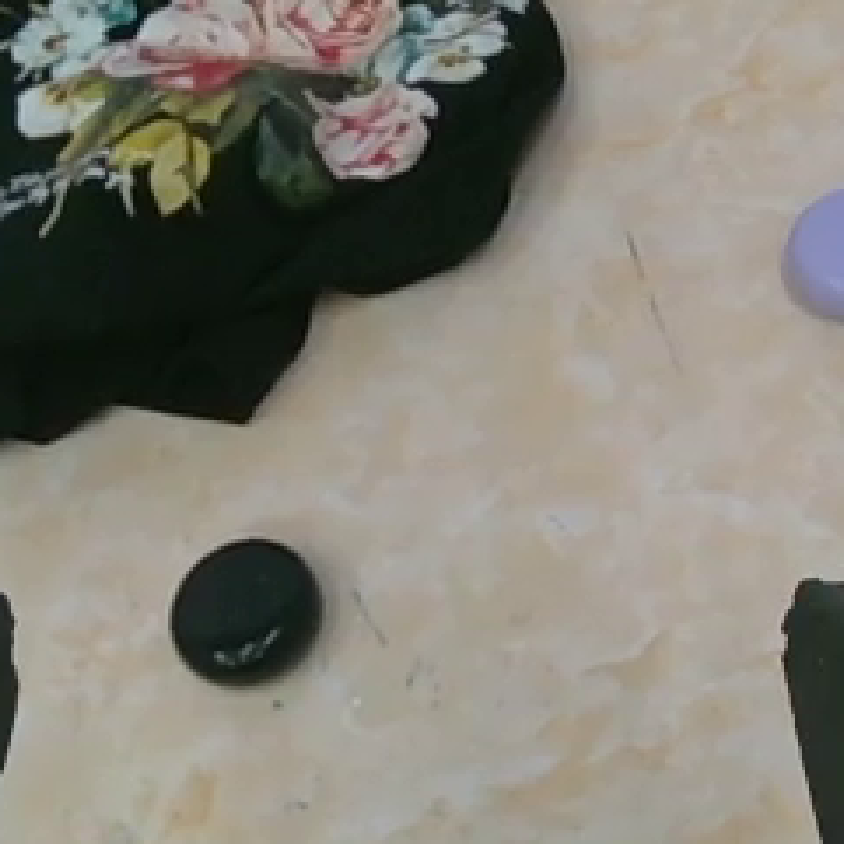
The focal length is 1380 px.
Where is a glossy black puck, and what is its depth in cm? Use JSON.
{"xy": [246, 607], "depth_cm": 42.4}
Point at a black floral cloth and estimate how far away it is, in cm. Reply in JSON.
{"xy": [246, 92], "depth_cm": 48.4}
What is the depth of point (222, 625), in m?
0.42
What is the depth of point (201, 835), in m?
0.41
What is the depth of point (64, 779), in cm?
43.0
